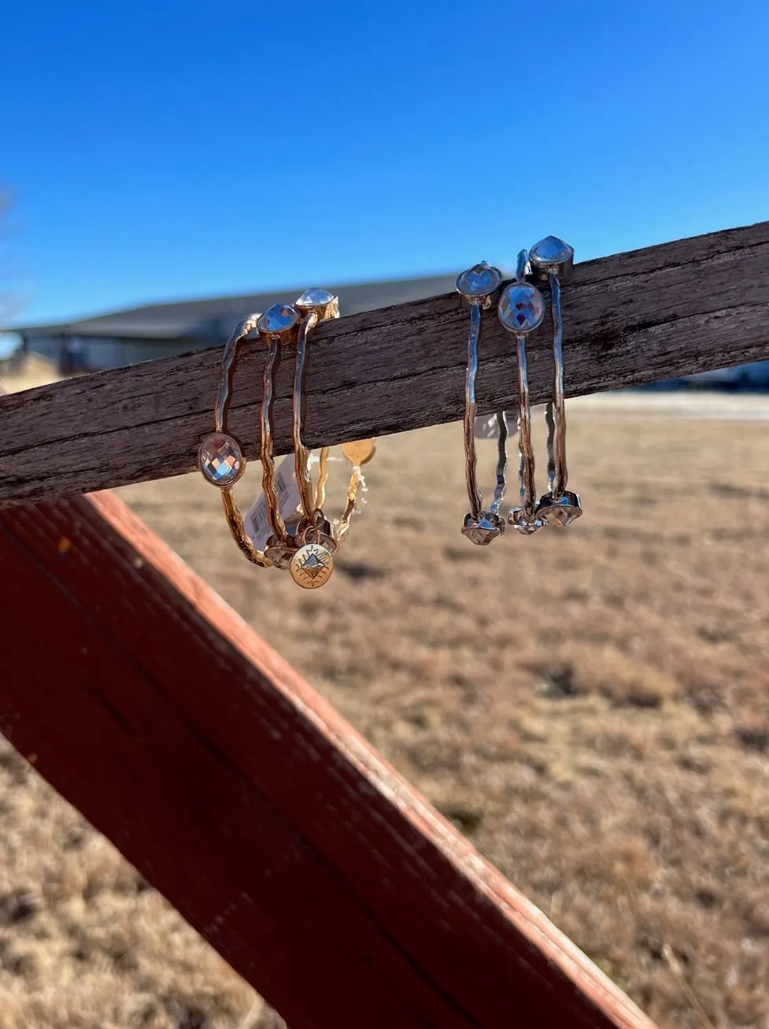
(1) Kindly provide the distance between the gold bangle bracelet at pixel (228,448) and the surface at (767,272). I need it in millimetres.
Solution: That's roughly 144 mm.
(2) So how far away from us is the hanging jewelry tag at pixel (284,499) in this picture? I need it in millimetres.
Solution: I'd estimate 346 mm.
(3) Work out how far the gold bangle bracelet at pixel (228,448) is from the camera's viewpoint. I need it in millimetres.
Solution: Depth: 288 mm.
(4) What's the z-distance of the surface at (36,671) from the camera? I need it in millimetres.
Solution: It's about 397 mm away.
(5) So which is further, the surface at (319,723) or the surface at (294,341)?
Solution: It's the surface at (319,723).
